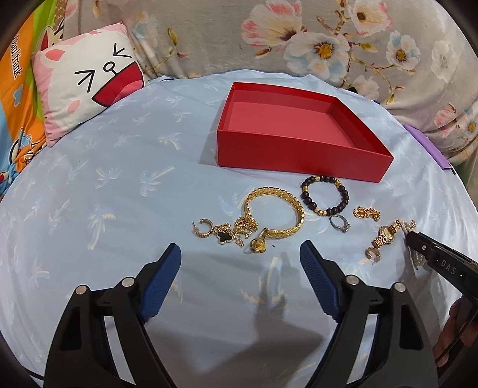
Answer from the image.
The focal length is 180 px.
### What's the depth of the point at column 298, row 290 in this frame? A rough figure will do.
Approx. 0.13 m

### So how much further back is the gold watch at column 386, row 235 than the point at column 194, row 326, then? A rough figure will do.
Approx. 0.05 m

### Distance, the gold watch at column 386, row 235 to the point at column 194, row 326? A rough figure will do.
Approx. 0.21 m

